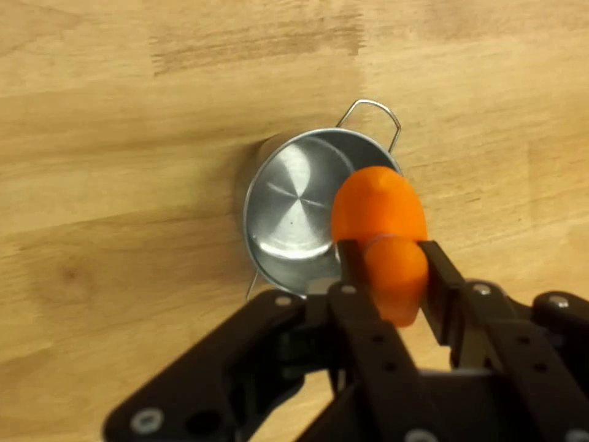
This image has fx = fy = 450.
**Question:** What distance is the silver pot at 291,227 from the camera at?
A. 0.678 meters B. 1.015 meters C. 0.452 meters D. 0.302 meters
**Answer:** D

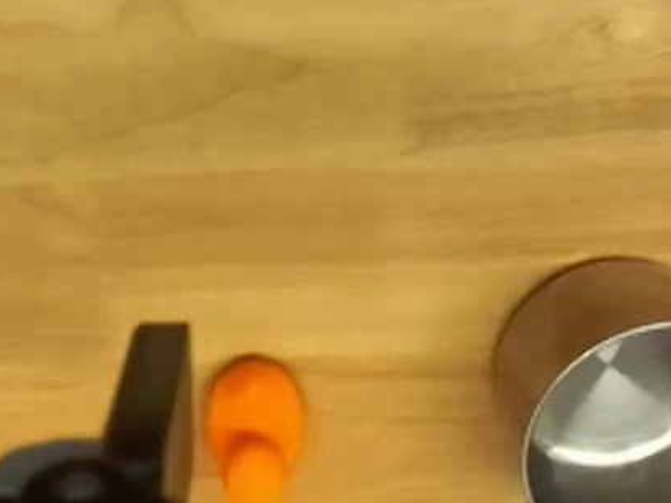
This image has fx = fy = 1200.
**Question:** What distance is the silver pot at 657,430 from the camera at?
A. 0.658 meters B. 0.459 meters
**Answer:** B

